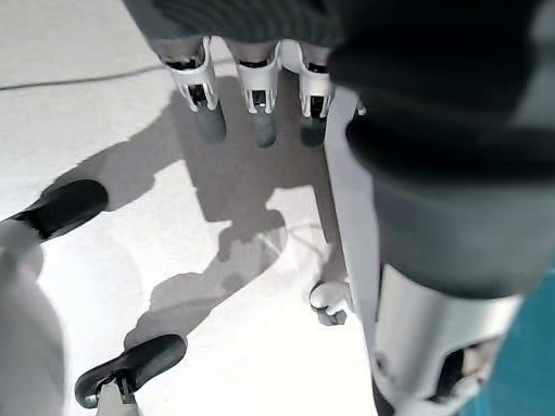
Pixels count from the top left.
depth of the spot at [118, 209]
62 cm
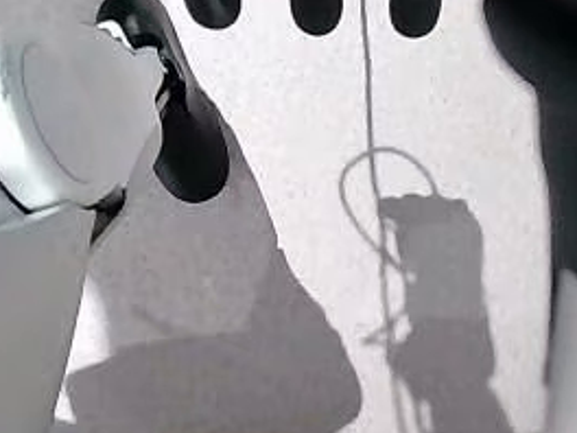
depth of the spot at [208, 377]
68 cm
